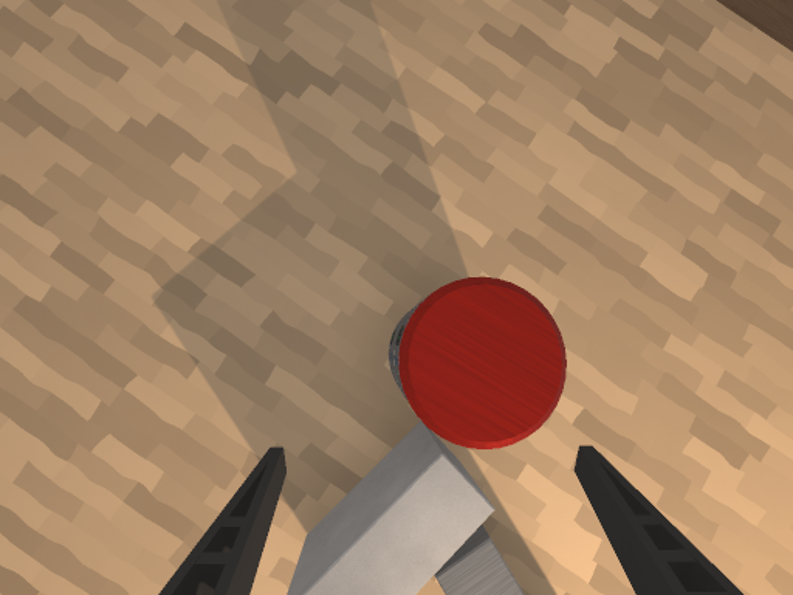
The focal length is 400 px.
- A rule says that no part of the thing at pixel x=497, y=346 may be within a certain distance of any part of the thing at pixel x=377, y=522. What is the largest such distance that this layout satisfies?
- 0.4 in
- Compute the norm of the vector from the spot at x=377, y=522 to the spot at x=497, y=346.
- 3.9 in
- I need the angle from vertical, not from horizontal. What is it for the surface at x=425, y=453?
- 0°
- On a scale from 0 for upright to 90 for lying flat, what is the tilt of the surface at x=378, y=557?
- 90°
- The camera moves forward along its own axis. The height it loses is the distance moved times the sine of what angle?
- 83°
